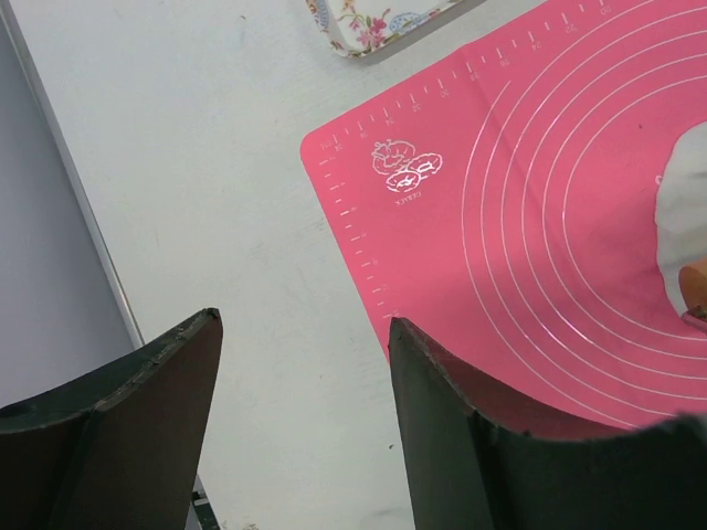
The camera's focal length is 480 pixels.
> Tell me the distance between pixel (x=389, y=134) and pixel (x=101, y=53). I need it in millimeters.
256
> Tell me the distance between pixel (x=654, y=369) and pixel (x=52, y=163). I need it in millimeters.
498
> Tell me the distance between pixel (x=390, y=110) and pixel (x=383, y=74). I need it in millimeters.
24
